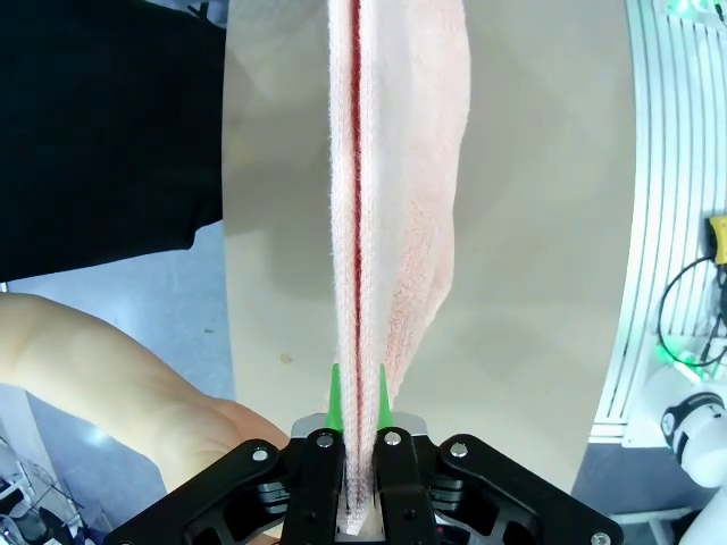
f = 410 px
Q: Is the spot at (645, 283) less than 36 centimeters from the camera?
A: Nope.
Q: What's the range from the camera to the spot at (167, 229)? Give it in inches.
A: 23.7 inches.
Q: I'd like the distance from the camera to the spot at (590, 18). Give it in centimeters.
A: 41.9 centimeters.
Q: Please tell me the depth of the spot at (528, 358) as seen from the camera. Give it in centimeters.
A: 54.8 centimeters.
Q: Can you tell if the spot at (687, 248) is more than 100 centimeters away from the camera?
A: Nope.
